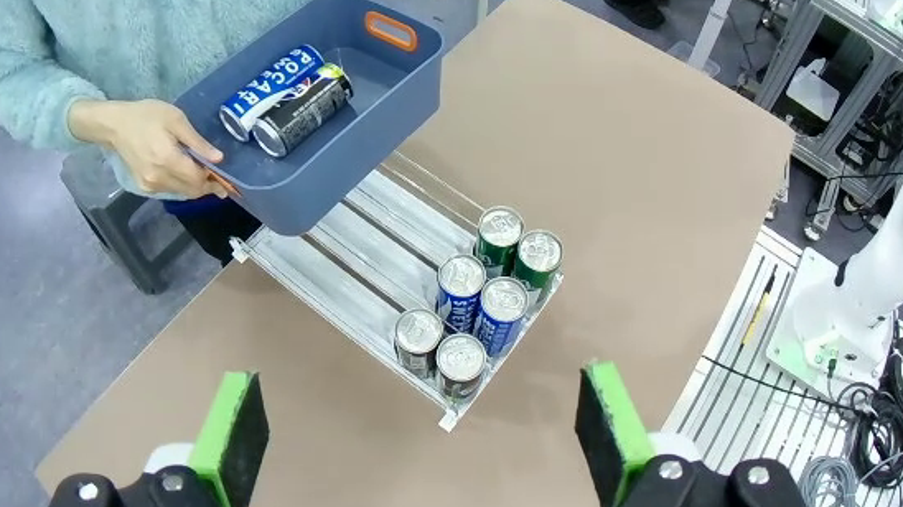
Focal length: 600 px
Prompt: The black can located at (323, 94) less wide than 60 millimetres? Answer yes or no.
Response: yes

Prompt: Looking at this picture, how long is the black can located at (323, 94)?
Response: 125 millimetres

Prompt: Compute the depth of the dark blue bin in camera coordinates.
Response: 718 millimetres

